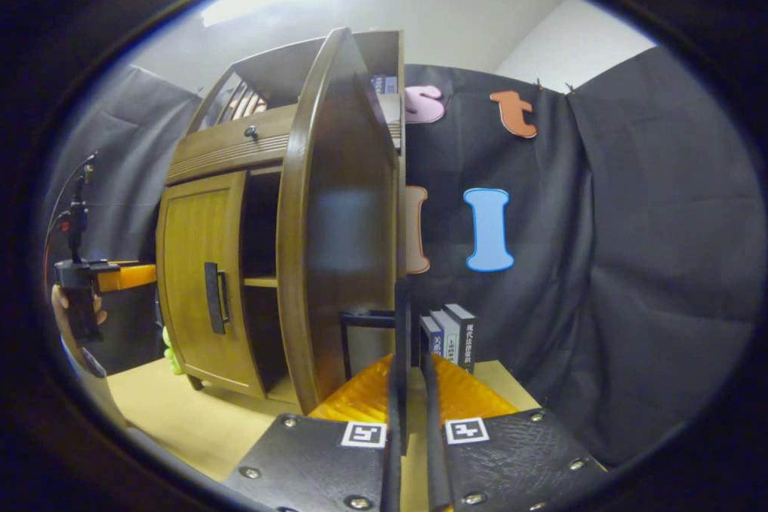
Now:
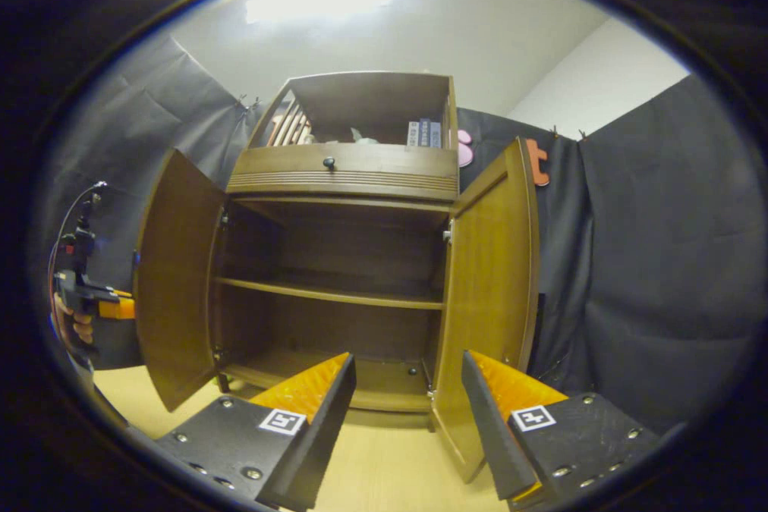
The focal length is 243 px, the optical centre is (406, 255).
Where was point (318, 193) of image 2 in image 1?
[246, 165]
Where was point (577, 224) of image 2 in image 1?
[573, 179]
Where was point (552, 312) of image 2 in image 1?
[552, 279]
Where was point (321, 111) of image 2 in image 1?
[272, 88]
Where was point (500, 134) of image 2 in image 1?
[475, 87]
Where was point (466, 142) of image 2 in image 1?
[435, 96]
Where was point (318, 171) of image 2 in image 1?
[243, 143]
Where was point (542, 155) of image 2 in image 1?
[526, 107]
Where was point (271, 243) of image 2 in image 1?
hidden
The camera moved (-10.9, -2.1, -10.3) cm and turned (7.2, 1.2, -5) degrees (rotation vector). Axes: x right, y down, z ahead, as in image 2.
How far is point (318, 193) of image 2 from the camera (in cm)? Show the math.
Match in image 1: (246, 165)
Lens distortion: too large to triangulate
Depth by eye ≈ 46.9 cm
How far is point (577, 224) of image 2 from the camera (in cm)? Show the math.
Match in image 1: (573, 179)
Lens distortion: too large to triangulate
Depth by eye ≈ 85.3 cm
